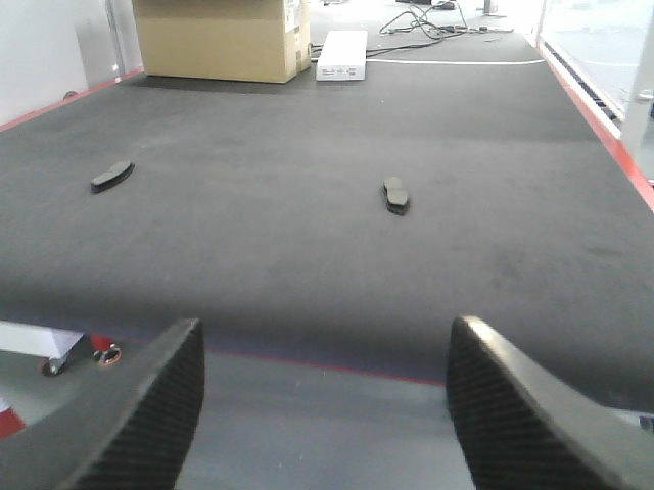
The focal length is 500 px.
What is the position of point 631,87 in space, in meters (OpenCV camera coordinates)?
(0.625, -0.291, 1.041)

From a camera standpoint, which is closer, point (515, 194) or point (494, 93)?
point (515, 194)

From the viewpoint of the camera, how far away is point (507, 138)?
40.44 inches

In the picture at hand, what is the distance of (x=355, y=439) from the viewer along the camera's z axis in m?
1.315

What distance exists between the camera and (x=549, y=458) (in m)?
0.073

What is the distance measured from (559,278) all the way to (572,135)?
0.534 m

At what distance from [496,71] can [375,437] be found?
1.103 meters

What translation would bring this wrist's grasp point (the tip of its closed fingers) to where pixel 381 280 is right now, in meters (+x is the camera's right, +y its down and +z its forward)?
(0.068, 0.033, 0.497)

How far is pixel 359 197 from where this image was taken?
0.805 m

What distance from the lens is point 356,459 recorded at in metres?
1.265

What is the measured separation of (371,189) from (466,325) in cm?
72.4

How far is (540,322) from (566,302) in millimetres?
48

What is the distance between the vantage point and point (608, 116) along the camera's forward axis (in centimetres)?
116.8

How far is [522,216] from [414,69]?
0.971m

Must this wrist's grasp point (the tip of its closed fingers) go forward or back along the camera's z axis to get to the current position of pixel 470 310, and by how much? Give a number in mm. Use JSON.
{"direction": "forward", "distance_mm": 447}

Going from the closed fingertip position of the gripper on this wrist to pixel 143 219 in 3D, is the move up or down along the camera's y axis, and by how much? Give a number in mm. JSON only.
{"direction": "up", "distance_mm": 43}

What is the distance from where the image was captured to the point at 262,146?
101.5 cm

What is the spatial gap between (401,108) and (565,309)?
2.534ft

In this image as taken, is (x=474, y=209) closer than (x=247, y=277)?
No

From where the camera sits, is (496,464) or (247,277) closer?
(496,464)

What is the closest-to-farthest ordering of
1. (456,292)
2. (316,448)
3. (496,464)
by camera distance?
1. (496,464)
2. (456,292)
3. (316,448)

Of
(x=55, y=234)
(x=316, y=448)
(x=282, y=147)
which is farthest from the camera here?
(x=316, y=448)

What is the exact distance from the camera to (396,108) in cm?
123.0

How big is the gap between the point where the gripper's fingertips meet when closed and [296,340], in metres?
0.470

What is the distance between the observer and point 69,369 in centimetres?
156.7

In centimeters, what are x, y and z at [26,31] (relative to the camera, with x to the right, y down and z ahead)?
(-73.9, -49.0, 125.6)

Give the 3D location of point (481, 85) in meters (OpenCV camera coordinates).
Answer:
(0.428, -0.395, 1.390)
